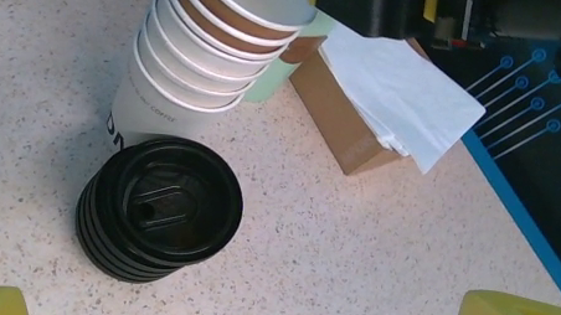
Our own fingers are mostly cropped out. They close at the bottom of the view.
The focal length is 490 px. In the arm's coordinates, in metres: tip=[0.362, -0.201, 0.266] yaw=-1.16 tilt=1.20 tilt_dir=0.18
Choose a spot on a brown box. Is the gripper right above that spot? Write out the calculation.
Brown box: pixel (354, 145)
Spot straight below the gripper: below the image
Gap right in the image ≈ 0.260 m
Gap up in the image ≈ 0.279 m
Image right, in the arm's axes = (cos(yaw), sin(yaw)) = (cos(-1.16), sin(-1.16)) = (0.399, -0.917)
Image up, in the arm's axes = (-sin(yaw), cos(yaw)) = (0.917, 0.399)
Move = gap right × image right + gap up × image up = 0.260 × (0.399, -0.917) + 0.279 × (0.917, 0.399) = (0.360, -0.127) m
Target = tip + move = (0.362, -0.201) + (0.360, -0.127) = (0.722, -0.328) m
Length of the move = √(0.360² + (-0.127)²) = 0.382 m
Lined up (within 0.02 m)? 0.382 ≥ 0.02, so no
